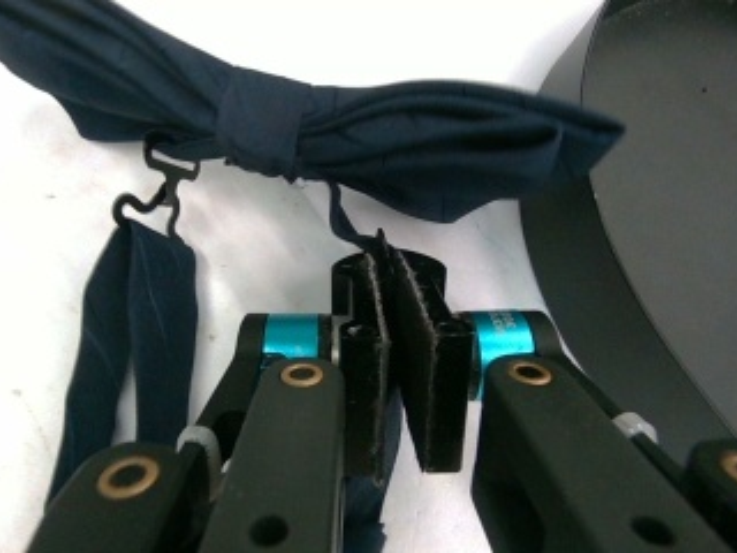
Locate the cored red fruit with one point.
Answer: Not in frame
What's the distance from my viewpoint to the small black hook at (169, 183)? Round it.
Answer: ~12 cm
